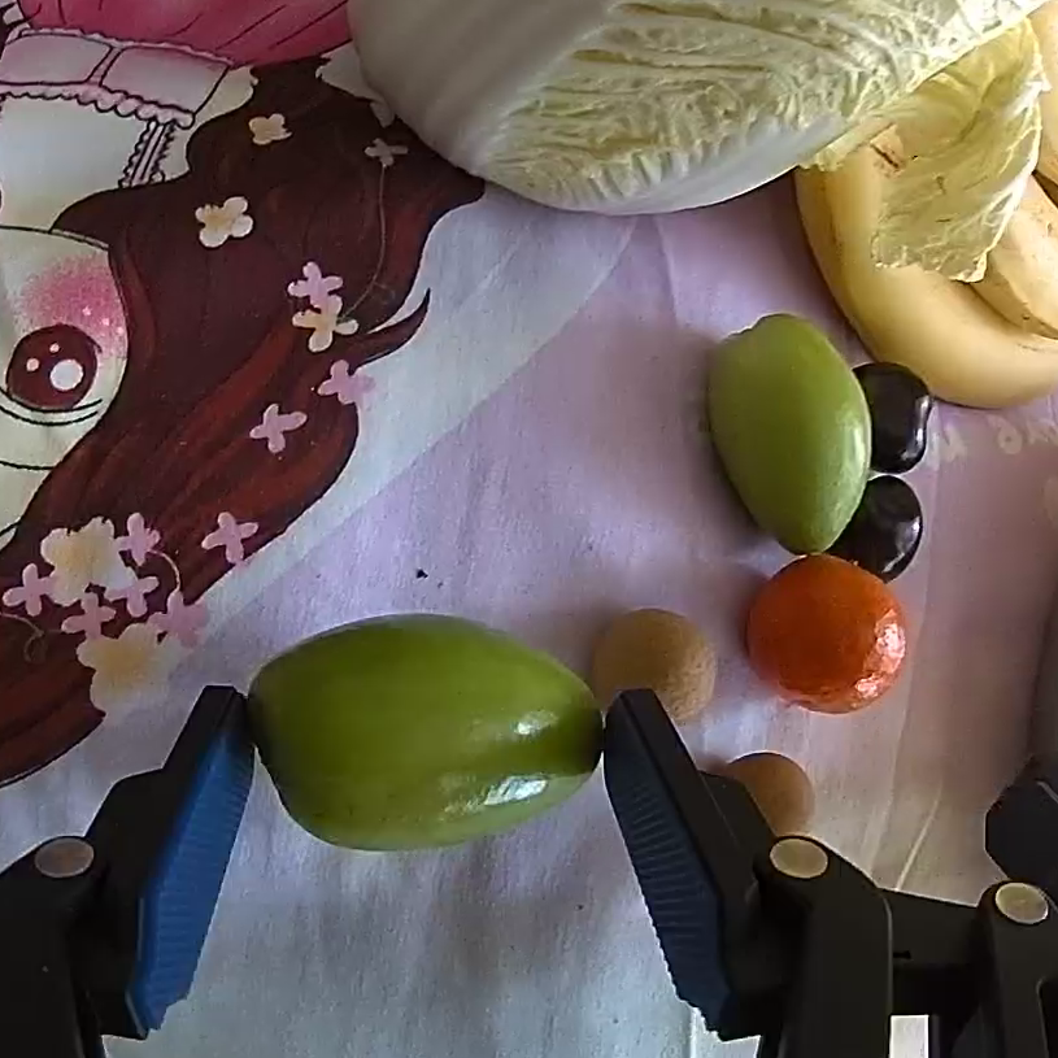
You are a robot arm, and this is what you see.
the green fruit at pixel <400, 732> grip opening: 3.4 centimeters
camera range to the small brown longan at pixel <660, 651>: 15.0 centimeters
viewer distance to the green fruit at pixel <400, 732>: 10.4 centimeters
